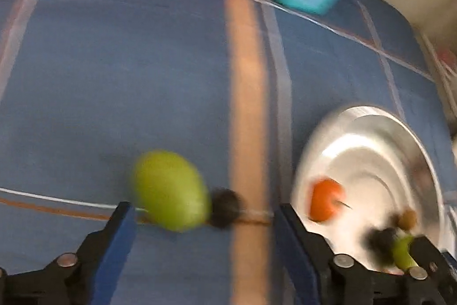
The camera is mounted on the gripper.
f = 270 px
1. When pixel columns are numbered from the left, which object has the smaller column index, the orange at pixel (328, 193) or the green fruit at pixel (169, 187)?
The green fruit
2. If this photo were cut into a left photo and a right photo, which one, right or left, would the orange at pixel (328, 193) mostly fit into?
Right
